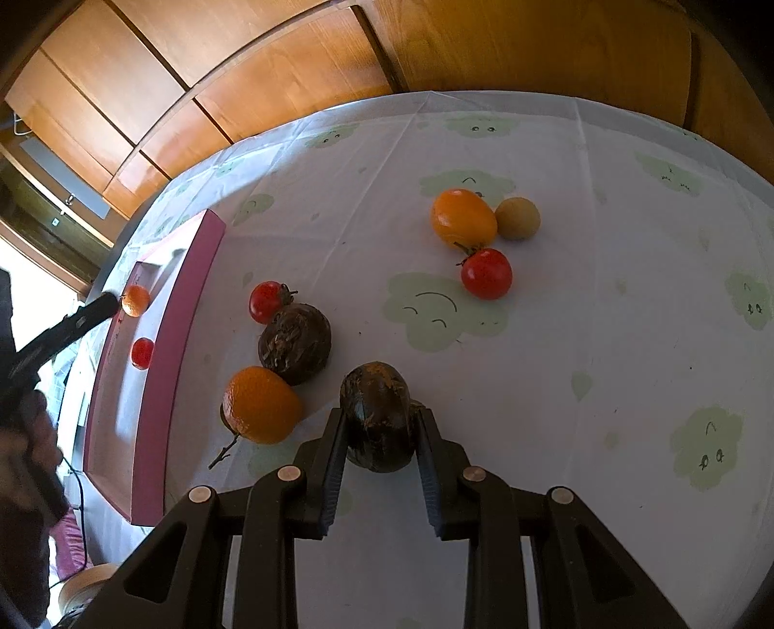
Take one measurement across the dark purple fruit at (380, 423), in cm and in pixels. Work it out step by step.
Real size ≈ 4.5 cm
Endpoints: (372, 362), (387, 473)
Apparent size = √((387 − 372)² + (473 − 362)²) = 112 px
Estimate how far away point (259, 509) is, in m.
0.061
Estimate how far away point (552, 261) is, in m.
0.141
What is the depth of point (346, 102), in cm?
32.5
